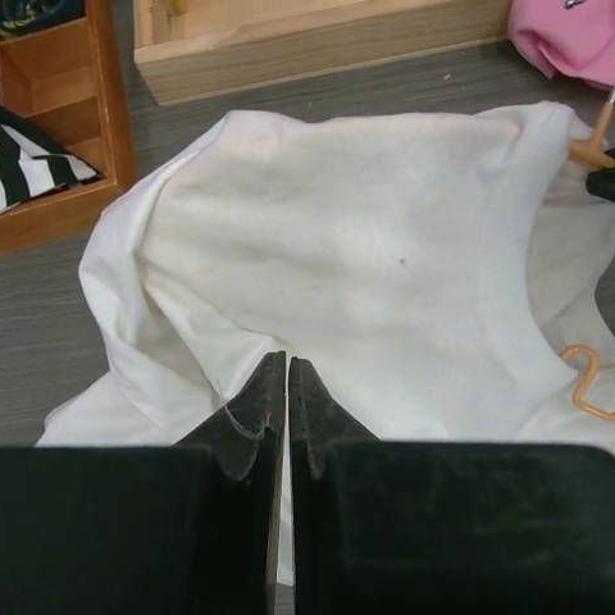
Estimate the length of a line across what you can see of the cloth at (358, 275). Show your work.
True size ~ 26.9 cm
Edges: (79, 268), (596, 282)
Size in the image = sqrt((596 - 79)**2 + (282 - 268)**2) = 517 px
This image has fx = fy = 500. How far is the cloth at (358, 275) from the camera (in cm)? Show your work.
Depth = focal length * true size / size in the image = 500 * 26.9 / 517 = 26.0 cm
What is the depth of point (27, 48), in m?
0.438
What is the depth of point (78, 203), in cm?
38.2
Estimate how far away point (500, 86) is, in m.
0.410
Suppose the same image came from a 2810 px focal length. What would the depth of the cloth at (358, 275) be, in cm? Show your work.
Depth = focal length * true size / size in the image = 2810 * 26.9 / 517 = 146.2 cm
